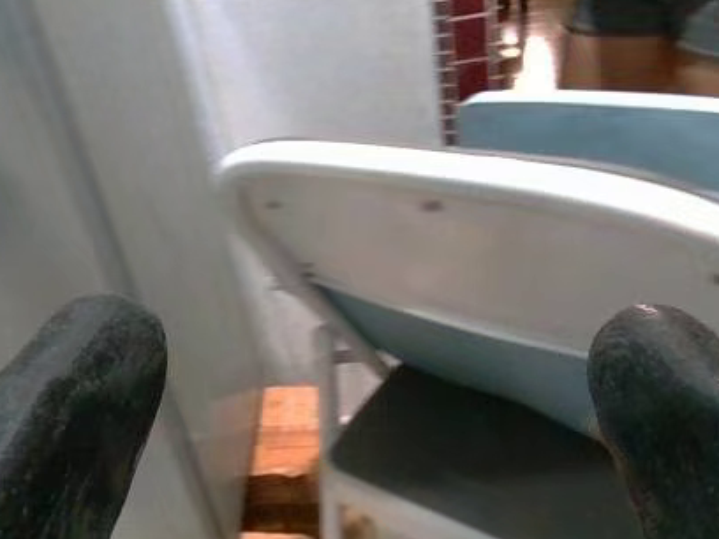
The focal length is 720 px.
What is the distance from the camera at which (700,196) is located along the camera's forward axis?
13.66 inches

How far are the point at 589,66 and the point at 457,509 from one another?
0.668 m

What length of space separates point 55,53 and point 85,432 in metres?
0.501

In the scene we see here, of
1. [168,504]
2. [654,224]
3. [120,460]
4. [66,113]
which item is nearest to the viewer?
[120,460]

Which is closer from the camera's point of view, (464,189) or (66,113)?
(464,189)

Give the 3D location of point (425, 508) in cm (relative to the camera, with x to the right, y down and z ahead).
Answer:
(5.9, 21.6, 63.3)

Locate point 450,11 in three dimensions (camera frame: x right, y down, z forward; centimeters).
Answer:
(11.1, -32.2, 91.3)

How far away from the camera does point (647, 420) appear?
8.8 cm

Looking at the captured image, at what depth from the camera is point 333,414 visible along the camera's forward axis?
0.731 metres

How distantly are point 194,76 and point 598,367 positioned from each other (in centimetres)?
90.0

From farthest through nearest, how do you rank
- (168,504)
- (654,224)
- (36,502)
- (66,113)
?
1. (168,504)
2. (66,113)
3. (654,224)
4. (36,502)

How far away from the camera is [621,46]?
0.979 metres

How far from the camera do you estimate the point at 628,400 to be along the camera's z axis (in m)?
0.093

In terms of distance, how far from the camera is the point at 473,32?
922 millimetres

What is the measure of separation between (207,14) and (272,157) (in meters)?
0.559

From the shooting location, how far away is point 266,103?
97.0 cm

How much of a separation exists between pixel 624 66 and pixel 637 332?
3.241 ft

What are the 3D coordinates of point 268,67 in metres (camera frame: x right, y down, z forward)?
(-0.122, -0.266, 0.949)

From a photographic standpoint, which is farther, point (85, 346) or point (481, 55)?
point (481, 55)

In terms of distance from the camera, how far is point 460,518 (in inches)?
24.31

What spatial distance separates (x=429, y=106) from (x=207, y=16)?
311 millimetres

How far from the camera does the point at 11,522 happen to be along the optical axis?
5.9 centimetres

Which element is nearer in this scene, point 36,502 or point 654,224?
point 36,502
